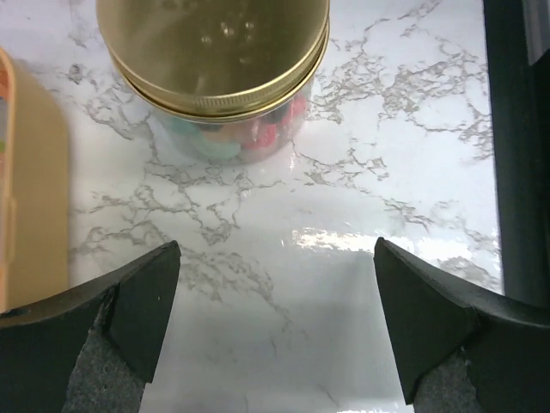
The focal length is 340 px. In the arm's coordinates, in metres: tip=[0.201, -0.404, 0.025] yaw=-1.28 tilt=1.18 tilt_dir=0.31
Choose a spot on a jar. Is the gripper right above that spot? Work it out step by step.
Jar: at (224, 69)
Spot straight below the gripper: (277, 254)
Gap right in the picture ~ -0.014 m
Gap up in the picture ~ 0.053 m
Picture right, in the arm's axes = (cos(yaw), sin(yaw)) = (cos(-1.28), sin(-1.28)) = (0.287, -0.958)
Picture up, in the arm's axes = (-sin(yaw), cos(yaw)) = (0.958, 0.287)
Move = gap right * picture right + gap up * picture up = -0.014 * (0.287, -0.958) + 0.053 * (0.958, 0.287) = (0.047, 0.029) m
New position = tip + move = (0.201, -0.404) + (0.047, 0.029) = (0.248, -0.375) m
Length of the move = sqrt(0.047**2 + 0.029**2) = 0.055 m
Lined up (within 0.02 m)? 0.055 >= 0.02, so no
